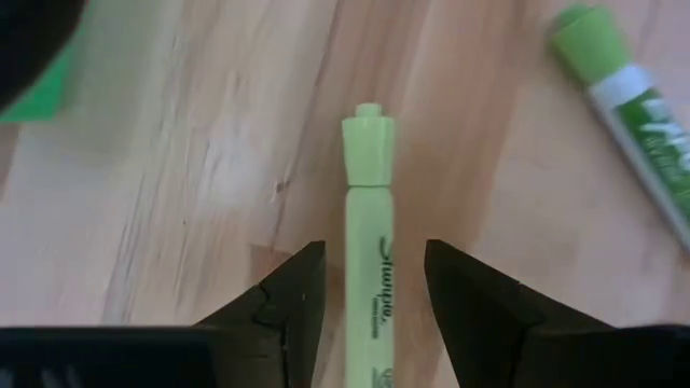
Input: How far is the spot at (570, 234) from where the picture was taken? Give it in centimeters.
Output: 14.1 cm
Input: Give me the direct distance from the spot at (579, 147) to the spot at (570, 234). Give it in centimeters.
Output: 3.5 cm
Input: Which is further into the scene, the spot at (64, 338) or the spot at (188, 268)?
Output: the spot at (188, 268)
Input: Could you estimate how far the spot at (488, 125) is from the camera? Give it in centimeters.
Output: 13.6 cm
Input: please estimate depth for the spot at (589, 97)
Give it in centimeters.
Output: 13.8 cm
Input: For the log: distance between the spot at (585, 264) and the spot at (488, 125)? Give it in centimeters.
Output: 7.0 cm
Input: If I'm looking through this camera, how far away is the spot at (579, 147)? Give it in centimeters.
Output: 13.9 cm
